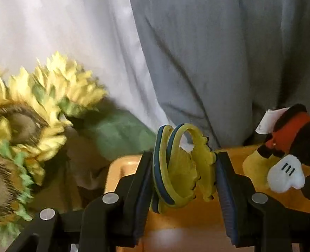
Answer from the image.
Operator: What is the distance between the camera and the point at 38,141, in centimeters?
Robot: Roughly 15.9 centimeters
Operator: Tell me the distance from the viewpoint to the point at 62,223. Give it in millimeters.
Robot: Roughly 74 millimeters
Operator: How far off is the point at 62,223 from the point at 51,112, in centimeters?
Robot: Roughly 12.7 centimeters
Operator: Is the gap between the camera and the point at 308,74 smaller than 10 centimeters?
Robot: No
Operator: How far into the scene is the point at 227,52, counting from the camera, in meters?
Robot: Roughly 0.239 meters
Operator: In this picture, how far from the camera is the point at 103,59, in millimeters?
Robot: Roughly 267 millimeters
